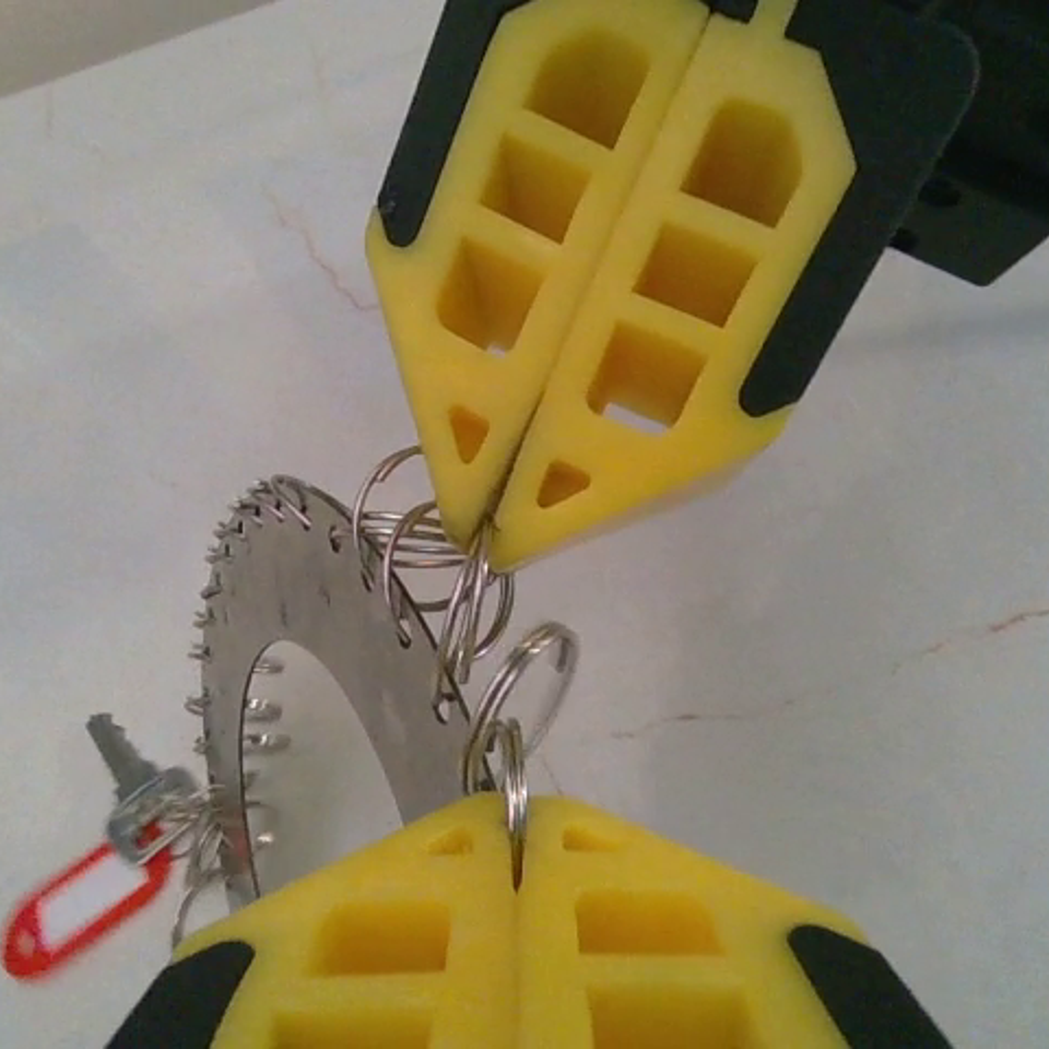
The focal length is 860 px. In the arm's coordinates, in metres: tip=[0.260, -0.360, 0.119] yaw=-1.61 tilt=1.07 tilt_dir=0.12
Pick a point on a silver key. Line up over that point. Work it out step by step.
Silver key: pixel (151, 792)
Spot straight below the gripper: (664, 967)
Error right in the picture: about -0.133 m
Error up in the picture: about 0.047 m
Picture right, in the arm's axes = (cos(yaw), sin(yaw)) = (cos(-1.61), sin(-1.61)) = (-0.039, -0.999)
Picture up, in the arm's axes = (-sin(yaw), cos(yaw)) = (0.999, -0.039)
Move = error right * picture right + error up * picture up = -0.133 * (-0.039, -0.999) + 0.047 * (0.999, -0.039) = (0.052, 0.131) m
Target = tip + move = (0.260, -0.360) + (0.052, 0.131) = (0.312, -0.229) m
Length of the move = sqrt(0.052^2 + 0.131^2) = 0.141 m
Lined up before the move (within 0.02 m)? 0.141 >= 0.02, so no
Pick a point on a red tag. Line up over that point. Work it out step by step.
Red tag: pixel (60, 918)
Spot straight below the gripper: (664, 967)
Error right in the picture: about -0.154 m
Error up in the picture: about 0.016 m
Picture right, in the arm's axes = (cos(yaw), sin(yaw)) = (cos(-1.61), sin(-1.61)) = (-0.039, -0.999)
Picture up, in the arm's axes = (-sin(yaw), cos(yaw)) = (0.999, -0.039)
Move = error right * picture right + error up * picture up = -0.154 * (-0.039, -0.999) + 0.016 * (0.999, -0.039) = (0.022, 0.153) m
Target = tip + move = (0.260, -0.360) + (0.022, 0.153) = (0.282, -0.207) m
Length of the move = sqrt(0.022^2 + 0.153^2) = 0.155 m
Lined up before the move (within 0.02 m)? 0.155 >= 0.02, so no
